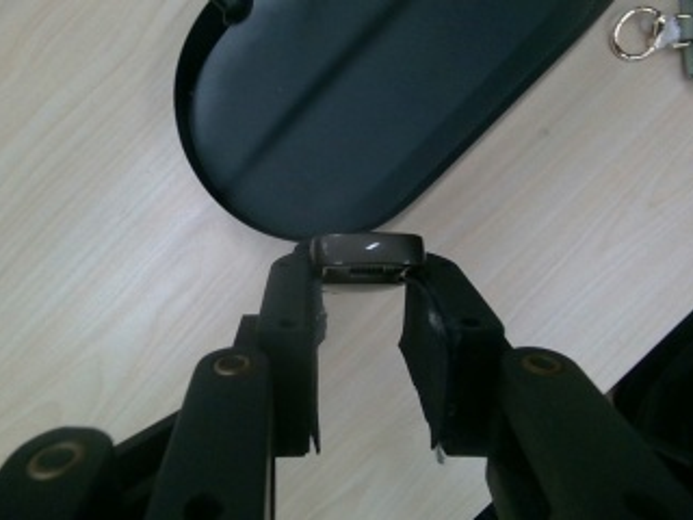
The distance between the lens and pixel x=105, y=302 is 281mm.
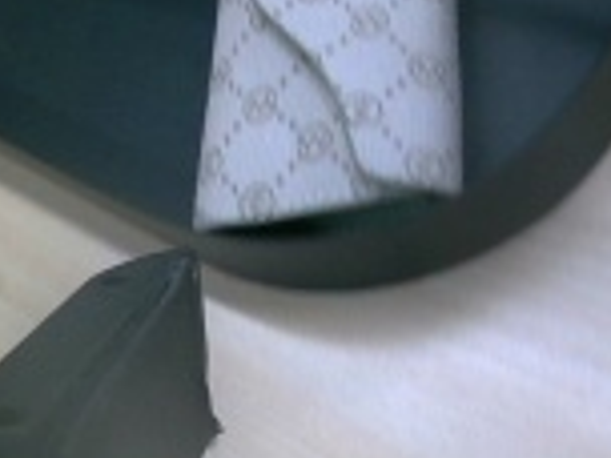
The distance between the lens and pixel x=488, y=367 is 179mm.
